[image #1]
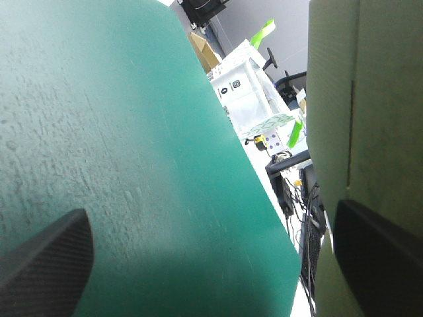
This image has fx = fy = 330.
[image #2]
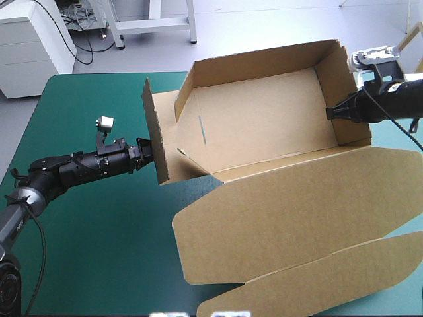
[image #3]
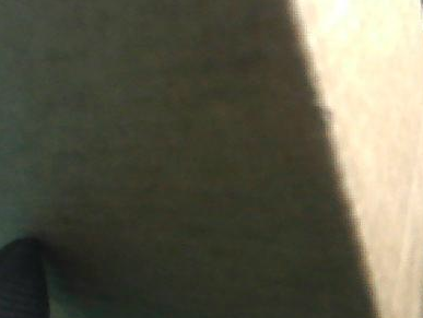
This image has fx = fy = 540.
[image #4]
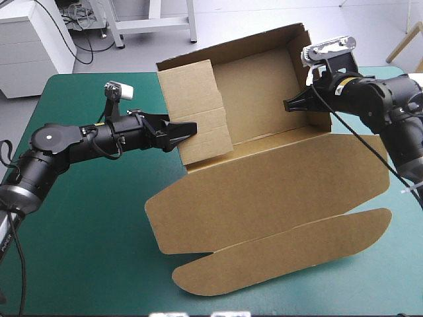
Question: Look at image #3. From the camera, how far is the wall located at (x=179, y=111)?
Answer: Approx. 85mm

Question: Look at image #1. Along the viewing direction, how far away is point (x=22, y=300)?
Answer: Approx. 78mm

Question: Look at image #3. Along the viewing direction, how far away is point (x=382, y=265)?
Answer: Approx. 89mm

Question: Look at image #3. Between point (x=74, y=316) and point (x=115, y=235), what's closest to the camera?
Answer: Point (x=115, y=235)

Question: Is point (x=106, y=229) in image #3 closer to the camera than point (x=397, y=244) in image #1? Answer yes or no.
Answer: No

